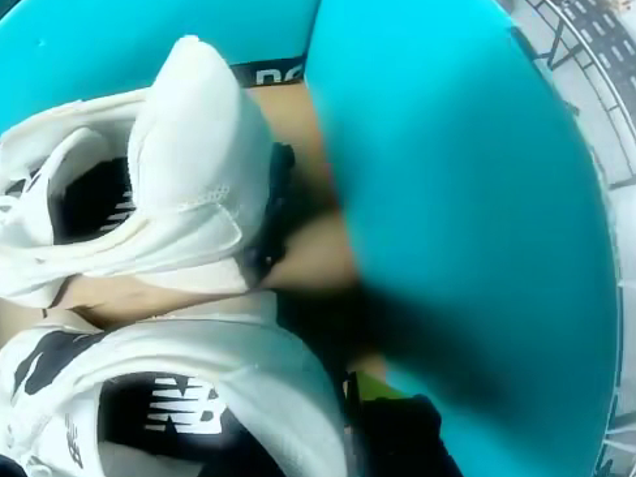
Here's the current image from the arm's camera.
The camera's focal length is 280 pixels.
> How much distance separates the camera from the surface at x=386, y=256? Use a full sentence.
Measured from the camera, the surface at x=386, y=256 is 0.130 m away.
> Estimate the distance between the camera and the surface at x=155, y=190. Use a full sentence.
The estimated depth of the surface at x=155, y=190 from the camera is 0.069 m.
> Is the surface at x=167, y=243 set back farther from the camera than the surface at x=545, y=121?
Yes.
> In this picture, how far from the camera is the surface at x=326, y=170? Use a full sentence.
Looking through the camera, the surface at x=326, y=170 is about 0.182 m away.
> Let me check the distance from the surface at x=167, y=243 to the surface at x=505, y=263. Use a full sentence.
The distance of the surface at x=167, y=243 from the surface at x=505, y=263 is about 0.102 m.
> Give the 3D distance separating the surface at x=115, y=292 and the surface at x=326, y=170. Use a full sentence.
The distance from the surface at x=115, y=292 to the surface at x=326, y=170 is 0.167 m.
